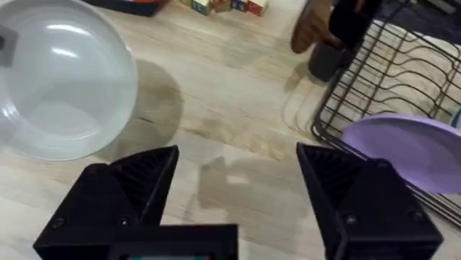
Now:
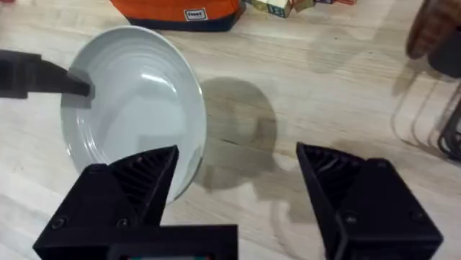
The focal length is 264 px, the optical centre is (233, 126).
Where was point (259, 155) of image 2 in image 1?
[173, 134]
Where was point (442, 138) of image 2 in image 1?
[314, 125]
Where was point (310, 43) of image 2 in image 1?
[225, 41]
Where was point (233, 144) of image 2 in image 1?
[149, 122]
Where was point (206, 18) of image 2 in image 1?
[131, 0]
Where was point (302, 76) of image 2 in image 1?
[217, 67]
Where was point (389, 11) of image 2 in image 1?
[286, 27]
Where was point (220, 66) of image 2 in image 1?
[141, 48]
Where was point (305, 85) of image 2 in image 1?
[219, 76]
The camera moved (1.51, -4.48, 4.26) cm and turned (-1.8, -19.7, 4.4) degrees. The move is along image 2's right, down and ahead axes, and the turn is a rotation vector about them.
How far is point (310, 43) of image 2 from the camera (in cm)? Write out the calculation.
In image 1: (225, 41)
Lens distortion: small
Without the rotation = (225, 41) rotated by (1.8, 19.7, -4.4) degrees = (311, 25)
Shift in y = 25 − 43 = -18 px
Pixels from centre = 25 − 126 = -101 px
Depth = (focal length × move down − pixels from centre × move ahead) ÷ shift = (264 × (-4.48) − (-101) × 4.26) ÷ (-18) = (-1182.72 − (-430.26)) ÷ (-18) = -752.46 ÷ (-18) = 41.8 cm
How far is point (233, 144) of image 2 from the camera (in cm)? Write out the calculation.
In image 1: (149, 122)
Lens distortion: small
Without the rotation = (149, 122) rotated by (1.8, 19.7, -4.4) degrees = (242, 117)
Shift in y = 117 − 144 = -27 px
Pixels from centre = 117 − 126 = -9 px
Depth = (focal length × move down − pixels from centre × move ahead) ÷ shift = (264 × (-4.48) − (-9) × 4.26) ÷ (-27) = (-1182.72 − (-38.34)) ÷ (-27) = -1144.38 ÷ (-27) = 42.4 cm
